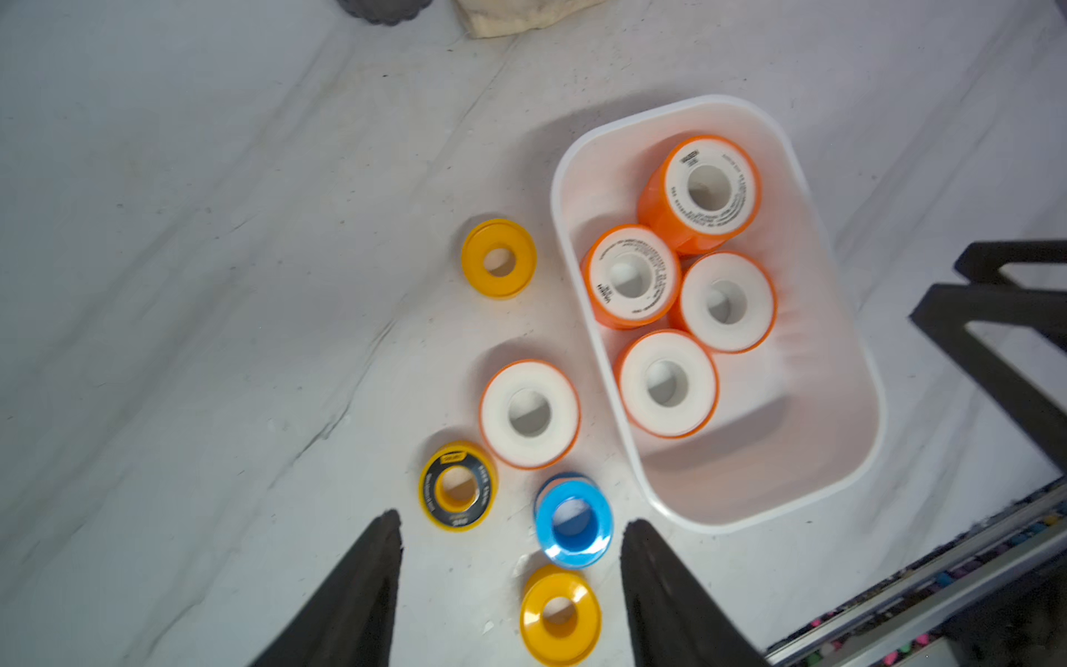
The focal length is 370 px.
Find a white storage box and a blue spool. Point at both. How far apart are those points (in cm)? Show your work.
White storage box: pixel (787, 443), depth ≈ 27.8 cm
Blue spool: pixel (576, 543), depth ≈ 26.2 cm
Offset in the image plane ≈ 17.1 cm
Depth offset = 27.8 − 26.2 = 1.6 cm
Straight-line distance = √(offset in the image plane² + depth offset²) = √(17.1² + 1.6²) = 17.2 cm
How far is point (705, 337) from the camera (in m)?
0.269
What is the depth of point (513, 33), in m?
0.310
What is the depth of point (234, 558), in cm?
26.9
